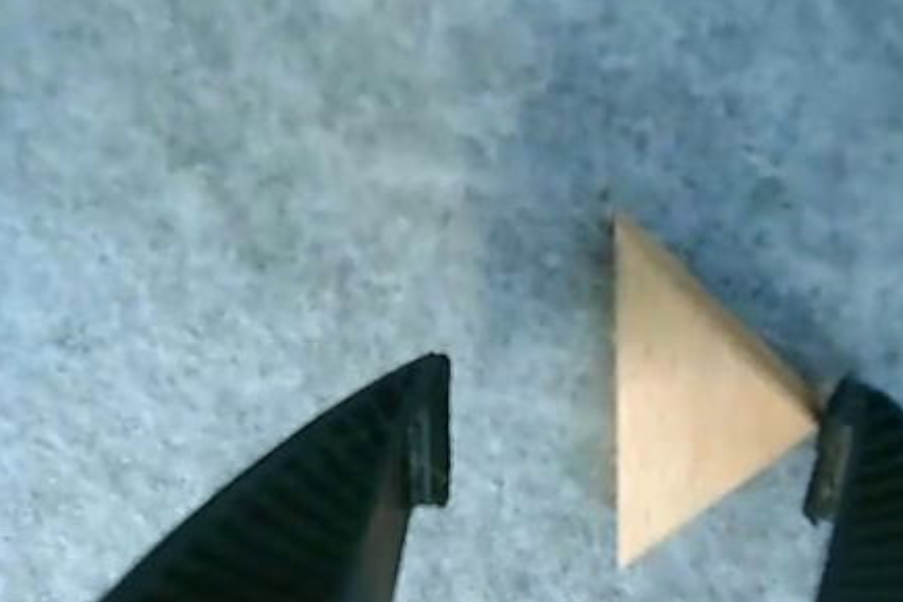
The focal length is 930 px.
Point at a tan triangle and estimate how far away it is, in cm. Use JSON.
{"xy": [713, 407], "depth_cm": 11.8}
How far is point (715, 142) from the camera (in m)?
0.109
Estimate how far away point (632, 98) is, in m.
0.110
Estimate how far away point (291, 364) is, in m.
0.141
